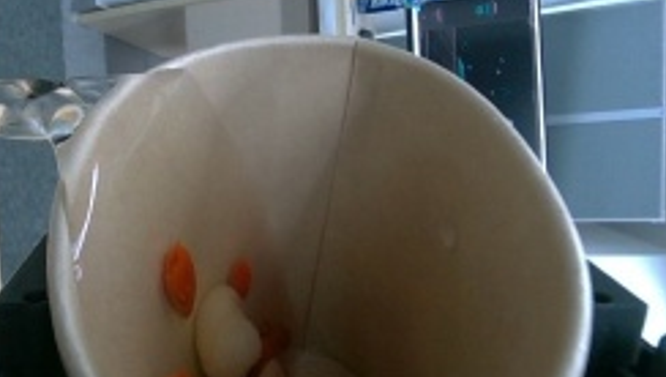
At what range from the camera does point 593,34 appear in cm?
202.9

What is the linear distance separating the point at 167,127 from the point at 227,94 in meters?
0.013

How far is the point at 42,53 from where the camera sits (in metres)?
1.380

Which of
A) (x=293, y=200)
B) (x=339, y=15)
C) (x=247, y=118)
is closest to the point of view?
(x=247, y=118)

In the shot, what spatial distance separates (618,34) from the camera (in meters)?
2.019

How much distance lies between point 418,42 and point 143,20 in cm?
79.0

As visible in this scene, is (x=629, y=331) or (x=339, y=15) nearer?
(x=629, y=331)

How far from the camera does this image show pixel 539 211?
8.6 cm

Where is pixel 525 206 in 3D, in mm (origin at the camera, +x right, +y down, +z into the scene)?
(26, 3, 88)

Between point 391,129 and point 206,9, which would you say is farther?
point 206,9

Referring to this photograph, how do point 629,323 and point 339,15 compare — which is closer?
point 629,323

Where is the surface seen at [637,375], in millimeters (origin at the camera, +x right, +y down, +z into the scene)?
(36, 23, 77)

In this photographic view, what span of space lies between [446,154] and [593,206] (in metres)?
2.130

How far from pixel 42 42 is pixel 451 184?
1.524 m

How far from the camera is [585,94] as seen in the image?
2.046 m

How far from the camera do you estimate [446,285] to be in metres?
0.105

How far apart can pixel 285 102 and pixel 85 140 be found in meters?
0.040

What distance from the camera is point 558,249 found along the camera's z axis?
81mm

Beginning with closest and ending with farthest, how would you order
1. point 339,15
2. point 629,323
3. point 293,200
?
1. point 629,323
2. point 293,200
3. point 339,15

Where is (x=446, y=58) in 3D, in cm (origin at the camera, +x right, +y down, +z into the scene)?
(31.3, -36.9, 177.4)

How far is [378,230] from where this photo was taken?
0.123 metres

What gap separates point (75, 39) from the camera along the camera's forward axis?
4.993ft

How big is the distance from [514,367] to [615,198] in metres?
2.152
